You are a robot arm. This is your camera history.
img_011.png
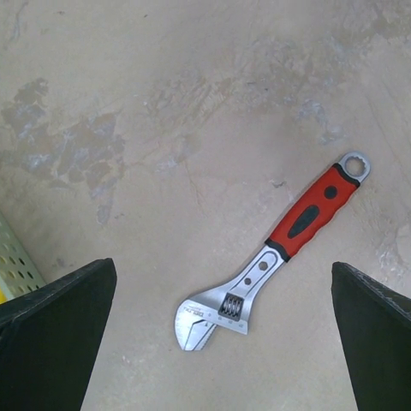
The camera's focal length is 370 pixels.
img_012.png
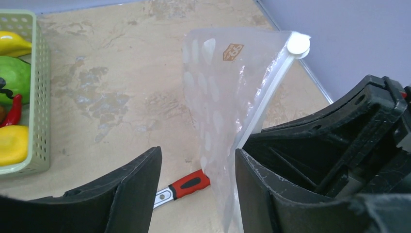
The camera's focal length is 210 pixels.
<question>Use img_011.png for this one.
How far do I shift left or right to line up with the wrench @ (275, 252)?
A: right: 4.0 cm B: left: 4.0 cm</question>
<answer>A</answer>
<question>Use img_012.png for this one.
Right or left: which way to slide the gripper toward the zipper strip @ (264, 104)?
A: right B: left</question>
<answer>A</answer>
